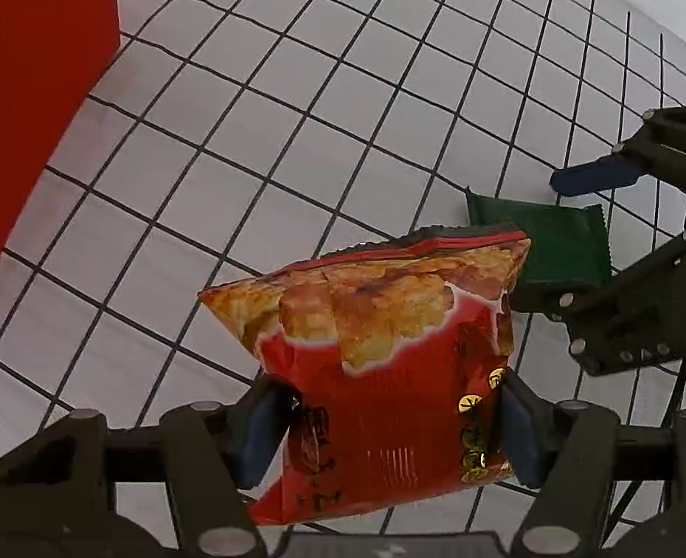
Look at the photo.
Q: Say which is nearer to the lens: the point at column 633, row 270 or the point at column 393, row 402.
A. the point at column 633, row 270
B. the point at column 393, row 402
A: B
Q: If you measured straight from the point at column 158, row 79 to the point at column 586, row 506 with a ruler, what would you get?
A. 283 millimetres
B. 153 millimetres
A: A
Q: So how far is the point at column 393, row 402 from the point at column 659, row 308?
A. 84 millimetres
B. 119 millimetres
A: B
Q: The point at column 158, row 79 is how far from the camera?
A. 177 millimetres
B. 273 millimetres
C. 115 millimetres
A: B
